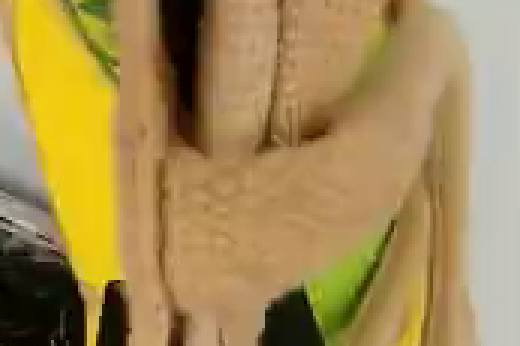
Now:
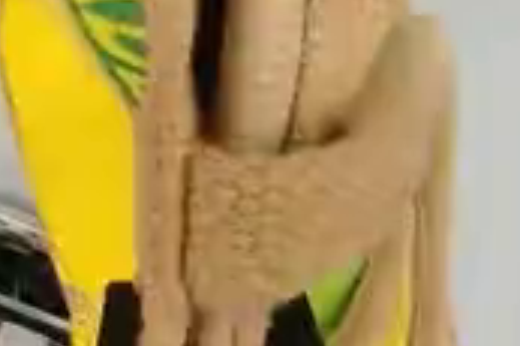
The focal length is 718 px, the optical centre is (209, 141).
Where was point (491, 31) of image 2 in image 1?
out of view
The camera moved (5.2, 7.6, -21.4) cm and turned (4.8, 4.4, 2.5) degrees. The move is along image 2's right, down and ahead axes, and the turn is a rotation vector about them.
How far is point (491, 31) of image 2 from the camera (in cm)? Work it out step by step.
In image 1: out of view, so can't triangulate
Estimated depth ≈ 106.1 cm
